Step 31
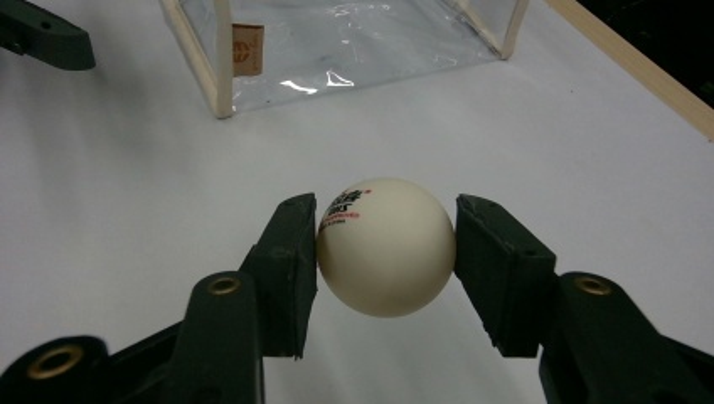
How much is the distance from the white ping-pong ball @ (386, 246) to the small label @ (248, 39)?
0.167m

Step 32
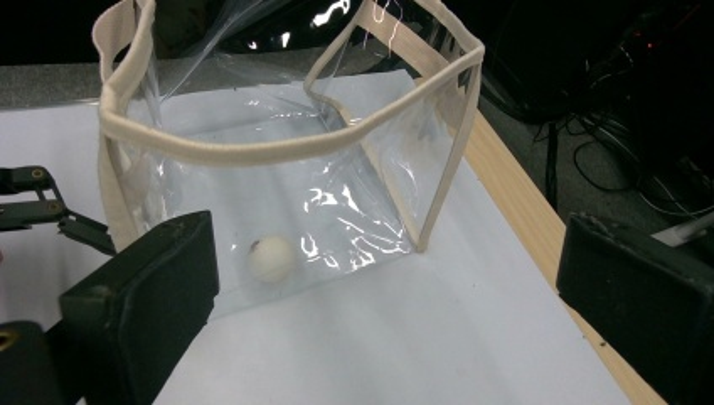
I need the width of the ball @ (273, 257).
0.036m

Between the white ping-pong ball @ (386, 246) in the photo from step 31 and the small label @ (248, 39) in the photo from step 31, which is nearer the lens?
the white ping-pong ball

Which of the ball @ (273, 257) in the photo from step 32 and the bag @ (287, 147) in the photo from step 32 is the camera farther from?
the ball

